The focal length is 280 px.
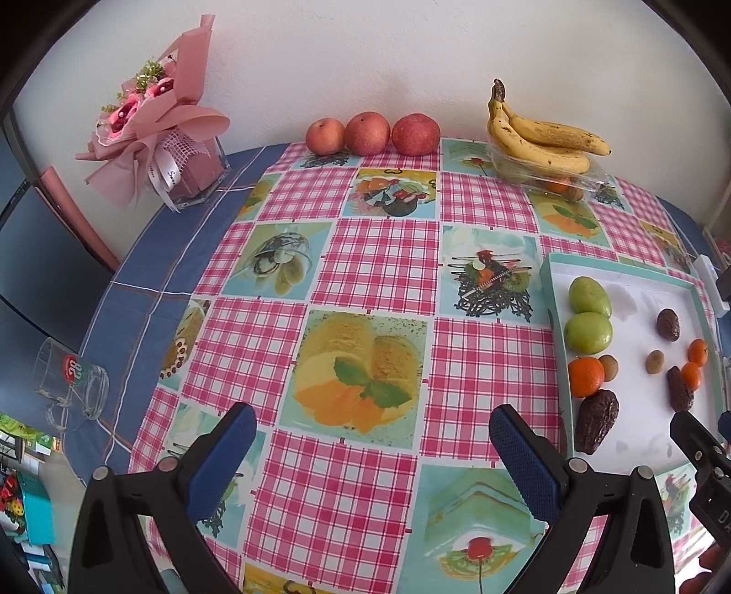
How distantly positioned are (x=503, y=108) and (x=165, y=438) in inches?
23.38

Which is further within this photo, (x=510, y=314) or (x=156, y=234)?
(x=156, y=234)

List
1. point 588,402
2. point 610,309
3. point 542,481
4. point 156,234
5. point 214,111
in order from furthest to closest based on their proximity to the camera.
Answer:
point 156,234, point 214,111, point 610,309, point 588,402, point 542,481

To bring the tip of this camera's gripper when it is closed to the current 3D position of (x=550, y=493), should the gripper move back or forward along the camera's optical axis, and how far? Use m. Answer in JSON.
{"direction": "back", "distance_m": 0.074}

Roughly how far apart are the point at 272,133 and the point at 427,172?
0.36m

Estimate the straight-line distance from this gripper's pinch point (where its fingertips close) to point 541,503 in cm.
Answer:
9.0

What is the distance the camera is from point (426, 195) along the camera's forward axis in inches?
13.19

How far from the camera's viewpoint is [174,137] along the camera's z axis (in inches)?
10.84

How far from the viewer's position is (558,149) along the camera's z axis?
11.49 inches

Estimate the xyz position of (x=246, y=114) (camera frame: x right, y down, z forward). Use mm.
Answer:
(-263, -437, 430)

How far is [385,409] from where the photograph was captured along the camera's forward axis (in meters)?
0.22

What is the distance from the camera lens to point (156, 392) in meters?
0.25

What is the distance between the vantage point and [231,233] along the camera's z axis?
35.7cm

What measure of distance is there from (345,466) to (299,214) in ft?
1.01

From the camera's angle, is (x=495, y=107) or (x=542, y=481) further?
(x=495, y=107)

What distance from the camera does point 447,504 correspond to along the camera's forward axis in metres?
0.18

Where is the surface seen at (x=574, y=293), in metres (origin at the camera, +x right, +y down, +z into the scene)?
(0.201, -0.029, 0.223)

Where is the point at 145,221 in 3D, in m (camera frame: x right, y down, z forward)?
(-0.492, -0.219, 0.438)

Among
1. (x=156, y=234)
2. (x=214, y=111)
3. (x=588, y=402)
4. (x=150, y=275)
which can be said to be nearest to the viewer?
(x=588, y=402)

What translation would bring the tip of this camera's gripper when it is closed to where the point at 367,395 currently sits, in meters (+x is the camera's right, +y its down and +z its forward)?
(-0.002, 0.027, 0.100)

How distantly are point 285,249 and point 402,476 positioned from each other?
10.87 inches

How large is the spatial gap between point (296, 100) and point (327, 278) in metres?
0.41

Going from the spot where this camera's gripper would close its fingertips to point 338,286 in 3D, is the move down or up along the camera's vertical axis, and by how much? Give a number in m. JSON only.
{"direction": "up", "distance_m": 0.072}

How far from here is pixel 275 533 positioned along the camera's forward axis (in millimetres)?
171

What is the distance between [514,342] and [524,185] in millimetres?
261

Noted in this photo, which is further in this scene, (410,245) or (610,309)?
(410,245)

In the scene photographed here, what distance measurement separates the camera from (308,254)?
0.31m
